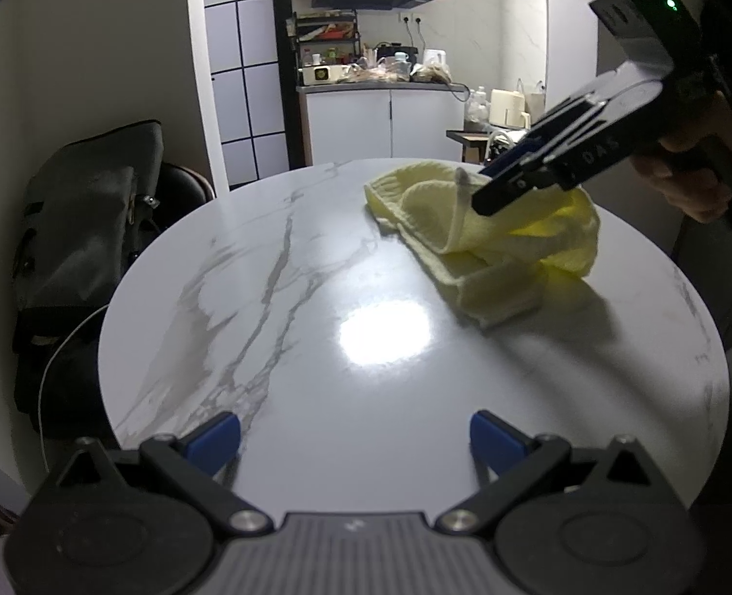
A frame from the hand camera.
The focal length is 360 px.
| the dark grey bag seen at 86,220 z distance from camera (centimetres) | 51 |
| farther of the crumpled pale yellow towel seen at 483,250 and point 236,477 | crumpled pale yellow towel seen at 483,250 |
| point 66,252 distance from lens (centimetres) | 49 |
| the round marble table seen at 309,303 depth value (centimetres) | 23 |
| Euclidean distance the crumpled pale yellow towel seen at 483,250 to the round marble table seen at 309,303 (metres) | 0.13 |
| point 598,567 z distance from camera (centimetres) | 4 |
